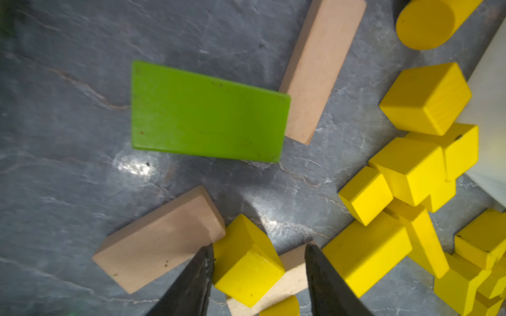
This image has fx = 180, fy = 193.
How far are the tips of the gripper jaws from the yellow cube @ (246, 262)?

0.7 centimetres.

